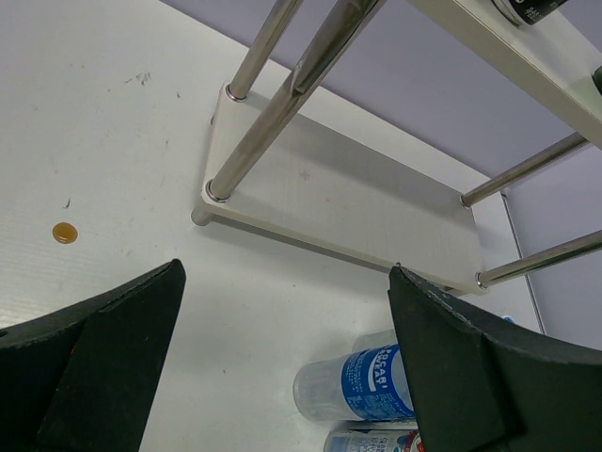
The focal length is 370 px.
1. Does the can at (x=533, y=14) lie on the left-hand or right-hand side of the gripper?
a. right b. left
a.
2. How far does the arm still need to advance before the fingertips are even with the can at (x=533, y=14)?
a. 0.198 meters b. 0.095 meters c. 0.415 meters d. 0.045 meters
a.
